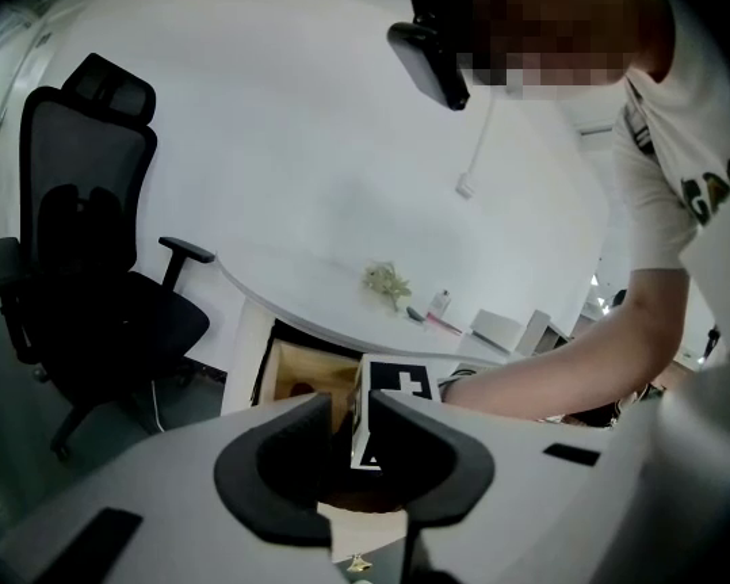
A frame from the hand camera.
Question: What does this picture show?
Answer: A gripper's black-tipped jaws are in front of an open drawer and a black-and-white patterned block, with a white desk, a black office chair and a person in a white shirt nearby.

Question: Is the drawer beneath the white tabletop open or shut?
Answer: Open

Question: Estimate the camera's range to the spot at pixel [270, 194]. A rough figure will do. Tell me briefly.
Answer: Maybe 65cm.

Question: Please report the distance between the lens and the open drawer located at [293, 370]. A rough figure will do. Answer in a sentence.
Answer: The open drawer located at [293, 370] sits about 38cm away.

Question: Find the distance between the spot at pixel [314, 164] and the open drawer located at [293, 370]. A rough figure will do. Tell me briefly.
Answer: Around 69cm.

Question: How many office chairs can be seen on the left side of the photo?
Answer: One

